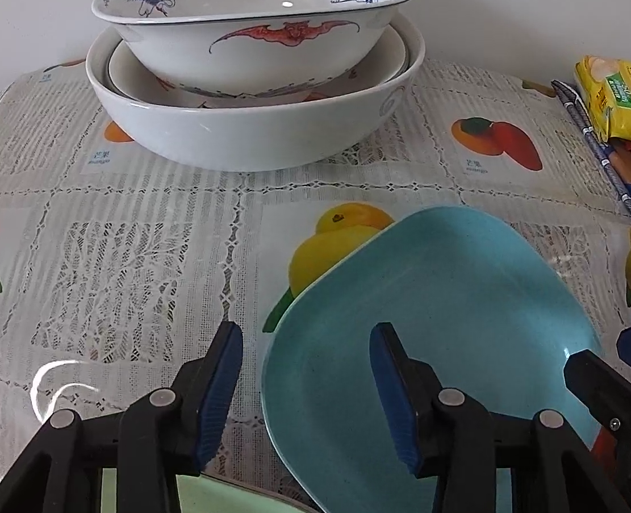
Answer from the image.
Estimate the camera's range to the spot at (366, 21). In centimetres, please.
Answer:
12.2 centimetres.
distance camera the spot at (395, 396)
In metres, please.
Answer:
0.086 metres.
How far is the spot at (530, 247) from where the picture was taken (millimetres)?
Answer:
145 millimetres.
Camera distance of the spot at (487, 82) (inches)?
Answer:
11.0 inches.
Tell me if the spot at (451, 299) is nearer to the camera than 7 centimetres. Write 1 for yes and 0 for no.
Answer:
0
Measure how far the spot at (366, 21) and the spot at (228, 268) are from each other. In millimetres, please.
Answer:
127 millimetres.
